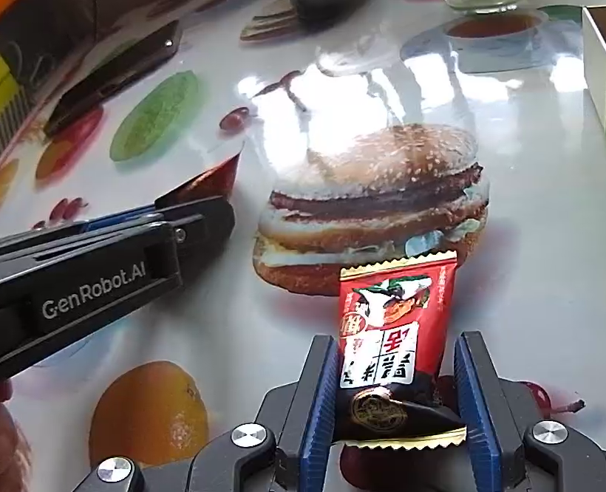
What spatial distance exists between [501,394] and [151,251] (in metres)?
0.09

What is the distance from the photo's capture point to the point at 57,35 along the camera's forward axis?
0.60 m

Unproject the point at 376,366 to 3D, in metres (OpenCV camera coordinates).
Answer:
(0.018, 0.031, 0.113)

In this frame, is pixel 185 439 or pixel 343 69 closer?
pixel 185 439

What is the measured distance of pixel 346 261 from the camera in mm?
162

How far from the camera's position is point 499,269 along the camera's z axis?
13.4 centimetres

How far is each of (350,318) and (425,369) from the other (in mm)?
29

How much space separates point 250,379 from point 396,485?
6.2 cm

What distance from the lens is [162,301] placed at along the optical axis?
191mm

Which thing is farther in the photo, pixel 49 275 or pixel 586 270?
pixel 586 270

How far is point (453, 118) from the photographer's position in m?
0.18

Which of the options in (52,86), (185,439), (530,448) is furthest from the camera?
(52,86)

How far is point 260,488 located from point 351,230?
111 millimetres

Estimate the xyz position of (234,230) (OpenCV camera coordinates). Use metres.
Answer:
(-0.030, -0.006, 0.197)

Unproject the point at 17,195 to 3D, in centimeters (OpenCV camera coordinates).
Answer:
(-26.3, -4.2, 35.3)

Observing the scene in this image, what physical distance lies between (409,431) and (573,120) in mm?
136

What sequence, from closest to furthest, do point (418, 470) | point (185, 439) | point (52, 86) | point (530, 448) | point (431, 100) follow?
1. point (530, 448)
2. point (418, 470)
3. point (185, 439)
4. point (431, 100)
5. point (52, 86)

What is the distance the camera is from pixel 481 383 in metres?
0.09

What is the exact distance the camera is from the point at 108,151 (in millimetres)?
304

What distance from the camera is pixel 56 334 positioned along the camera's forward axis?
0.289 ft

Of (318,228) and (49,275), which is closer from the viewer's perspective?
(49,275)

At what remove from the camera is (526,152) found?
0.507 feet

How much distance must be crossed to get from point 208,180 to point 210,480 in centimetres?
13.8
